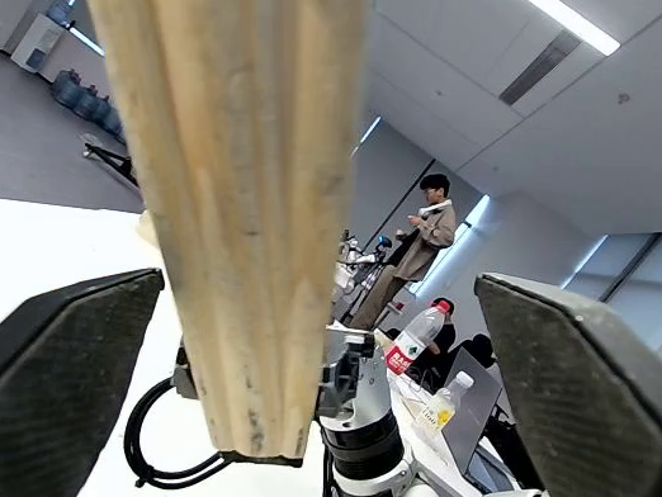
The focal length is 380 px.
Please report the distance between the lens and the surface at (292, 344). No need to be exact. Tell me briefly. The camera sees the surface at (292, 344) at a depth of 10 centimetres.
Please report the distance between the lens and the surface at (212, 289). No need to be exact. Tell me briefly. The camera sees the surface at (212, 289) at a depth of 9 centimetres.
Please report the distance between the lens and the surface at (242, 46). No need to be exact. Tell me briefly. The camera sees the surface at (242, 46) at a depth of 6 centimetres.
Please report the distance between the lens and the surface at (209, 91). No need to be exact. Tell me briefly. The camera sees the surface at (209, 91) at a depth of 7 centimetres.
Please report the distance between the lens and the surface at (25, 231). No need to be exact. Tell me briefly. The camera sees the surface at (25, 231) at a depth of 59 centimetres.
